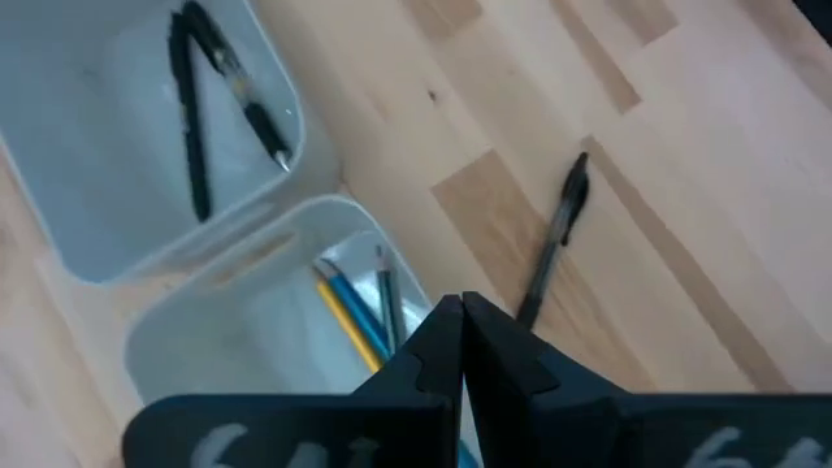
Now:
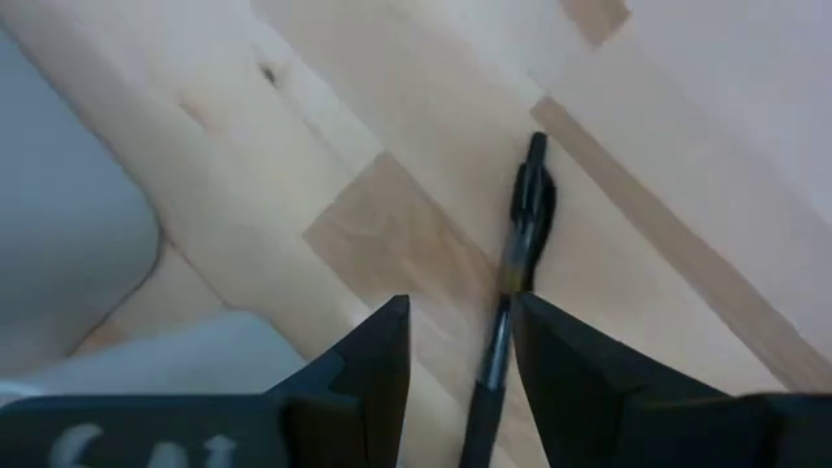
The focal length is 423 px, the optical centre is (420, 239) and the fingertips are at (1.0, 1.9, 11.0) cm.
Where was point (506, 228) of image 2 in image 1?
[556, 204]
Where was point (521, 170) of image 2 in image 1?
[571, 172]
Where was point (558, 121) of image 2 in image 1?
[595, 151]
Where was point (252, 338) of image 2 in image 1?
[380, 245]
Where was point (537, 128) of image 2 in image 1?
[583, 150]
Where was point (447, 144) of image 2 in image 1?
[530, 151]
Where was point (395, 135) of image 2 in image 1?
[501, 141]
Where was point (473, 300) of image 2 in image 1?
[529, 243]
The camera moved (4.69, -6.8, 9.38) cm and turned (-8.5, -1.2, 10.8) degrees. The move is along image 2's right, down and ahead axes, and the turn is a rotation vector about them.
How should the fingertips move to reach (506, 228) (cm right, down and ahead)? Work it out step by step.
In image 1: (556, 204)
Lens distortion: small
Corrected for the turn = (556, 204) rotated by (8.5, 1.2, -10.8) degrees = (554, 113)
Shift in y = 113 - 228 = -115 px
Pixels from centre = 113 - 239 = -126 px
Depth = (focal length * move down - pixels from centre * move ahead) / shift = (423 * (-6.8) - (-126) * 9.38) / (-115) = (-2876.4 - (-1181.88)) / (-115) = -1694.52 / (-115) = 14.7 cm
Right of the camera = (x - centre x) * depth / focal length = (506 - 420) * 14.7 / 423 = 3.0 cm
Down from the camera = (y - centre y) * depth / focal length = (228 - 239) * 14.7 / 423 = -0.4 cm
Offset = (right, down, depth) - fingertips = (3.0, -0.4, 14.7) - (1.0, 1.9, 11.0) = (2.0, -2.3, 3.7) cm
Between the fingers? no
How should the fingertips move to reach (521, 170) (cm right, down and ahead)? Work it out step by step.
In image 1: (571, 172)
Lens distortion: small
Corrected for the turn = (571, 172) rotated by (8.5, 1.2, -10.8) degrees = (565, 75)
Shift in y = 75 - 170 = -95 px
Pixels from centre = 75 - 239 = -164 px
Depth = (focal length * move down - pixels from centre * move ahead) / shift = (423 * (-6.8) - (-164) * 9.38) / (-95) = (-2876.4 - (-1538.32)) / (-95) = -1338.08 / (-95) = 14.1 cm
Right of the camera = (x - centre x) * depth / focal length = (521 - 420) * 14.1 / 423 = 3.4 cm
Down from the camera = (y - centre y) * depth / focal length = (170 - 239) * 14.1 / 423 = -2.3 cm
Offset = (right, down, depth) - fingertips = (3.4, -2.3, 14.1) - (1.0, 1.9, 11.0) = (2.4, -4.2, 3.1) cm
Between the fingers? no
